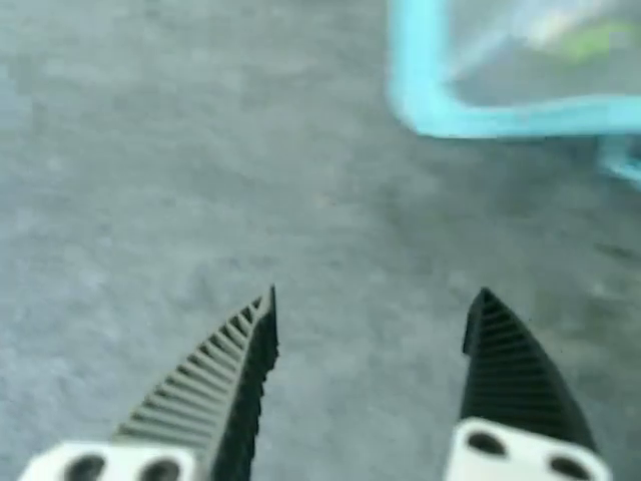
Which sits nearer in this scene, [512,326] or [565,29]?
[512,326]

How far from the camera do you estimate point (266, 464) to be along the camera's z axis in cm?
19.9

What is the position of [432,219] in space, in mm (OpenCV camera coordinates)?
(45, -10, 182)

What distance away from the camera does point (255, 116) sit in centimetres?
18.7

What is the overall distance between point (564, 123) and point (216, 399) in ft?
0.524

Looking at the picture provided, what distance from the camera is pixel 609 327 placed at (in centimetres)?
17.5

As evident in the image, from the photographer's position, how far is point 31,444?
21.4 cm

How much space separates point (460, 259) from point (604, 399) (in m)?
0.079

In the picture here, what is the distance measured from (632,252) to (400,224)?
0.287 feet

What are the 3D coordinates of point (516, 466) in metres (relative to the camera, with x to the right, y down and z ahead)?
(0.030, 0.033, 0.068)

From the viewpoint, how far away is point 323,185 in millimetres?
186

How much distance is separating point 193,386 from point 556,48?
0.568ft

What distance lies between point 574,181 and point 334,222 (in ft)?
0.307

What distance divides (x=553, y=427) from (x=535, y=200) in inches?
4.65

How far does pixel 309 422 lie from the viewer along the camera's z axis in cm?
19.5

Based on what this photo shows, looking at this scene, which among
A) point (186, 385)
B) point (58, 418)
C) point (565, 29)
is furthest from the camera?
point (58, 418)

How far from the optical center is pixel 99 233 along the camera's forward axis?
19.9 cm

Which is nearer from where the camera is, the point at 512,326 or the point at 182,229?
the point at 512,326

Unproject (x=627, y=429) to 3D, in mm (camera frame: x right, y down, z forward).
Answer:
(122, 74, 179)

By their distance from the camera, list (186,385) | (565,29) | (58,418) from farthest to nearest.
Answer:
(58,418)
(565,29)
(186,385)

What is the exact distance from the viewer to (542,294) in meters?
0.178

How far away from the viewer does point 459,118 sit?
17.7 centimetres

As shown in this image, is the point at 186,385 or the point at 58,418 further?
the point at 58,418
